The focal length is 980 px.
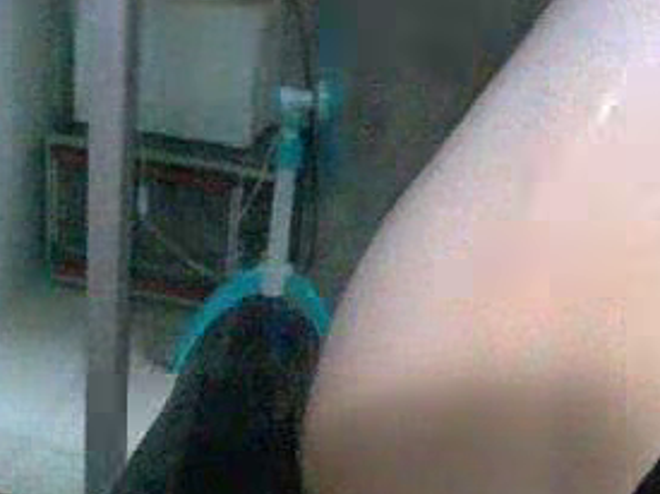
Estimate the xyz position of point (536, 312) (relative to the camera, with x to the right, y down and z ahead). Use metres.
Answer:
(0.012, 0.004, 0.056)

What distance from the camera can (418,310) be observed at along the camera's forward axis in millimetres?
58

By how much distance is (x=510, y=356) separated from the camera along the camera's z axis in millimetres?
57

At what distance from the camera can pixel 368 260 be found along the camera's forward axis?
0.207ft

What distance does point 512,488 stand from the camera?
0.059m

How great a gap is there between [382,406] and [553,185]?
17 millimetres

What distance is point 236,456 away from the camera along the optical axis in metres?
0.061

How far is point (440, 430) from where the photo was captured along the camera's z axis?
0.191ft

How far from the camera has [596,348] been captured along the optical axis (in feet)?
0.185

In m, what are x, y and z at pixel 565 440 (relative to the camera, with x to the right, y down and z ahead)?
(0.014, 0.011, 0.058)

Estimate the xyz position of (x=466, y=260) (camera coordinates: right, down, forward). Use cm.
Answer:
(0.8, 0.1, 5.7)

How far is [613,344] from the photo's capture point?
0.056 m

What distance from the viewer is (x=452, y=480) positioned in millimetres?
59
